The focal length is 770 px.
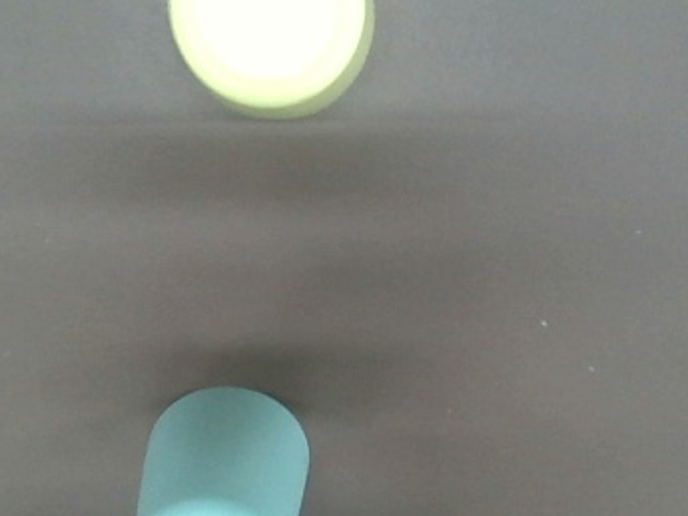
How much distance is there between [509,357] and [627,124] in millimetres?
110

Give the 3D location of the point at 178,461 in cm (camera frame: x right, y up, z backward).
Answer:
(-6.6, -8.1, -29.8)

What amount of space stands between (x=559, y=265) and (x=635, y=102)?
0.072 m

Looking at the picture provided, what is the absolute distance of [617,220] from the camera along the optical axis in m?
0.335

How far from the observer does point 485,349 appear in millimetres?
347

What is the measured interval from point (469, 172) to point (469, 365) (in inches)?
3.41

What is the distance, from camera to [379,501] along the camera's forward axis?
1.193 ft

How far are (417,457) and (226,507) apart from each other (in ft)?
0.387

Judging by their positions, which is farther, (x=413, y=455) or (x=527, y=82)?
(x=413, y=455)

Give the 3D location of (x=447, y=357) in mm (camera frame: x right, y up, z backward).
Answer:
(46, -45, -347)

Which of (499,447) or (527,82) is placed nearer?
(527,82)

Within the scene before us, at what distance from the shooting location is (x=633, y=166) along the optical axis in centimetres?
33.0

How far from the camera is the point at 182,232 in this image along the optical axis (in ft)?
1.071

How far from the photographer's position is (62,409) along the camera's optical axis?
1.126 ft

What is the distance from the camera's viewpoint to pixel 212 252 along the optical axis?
0.329m

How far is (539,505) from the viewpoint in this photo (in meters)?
0.368

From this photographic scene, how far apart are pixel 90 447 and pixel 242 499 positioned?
0.358 ft

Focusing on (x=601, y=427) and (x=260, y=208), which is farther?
(x=601, y=427)

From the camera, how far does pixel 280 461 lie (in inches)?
12.33

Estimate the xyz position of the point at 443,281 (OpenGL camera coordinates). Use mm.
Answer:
(43, -11, -338)

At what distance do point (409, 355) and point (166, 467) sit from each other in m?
0.117
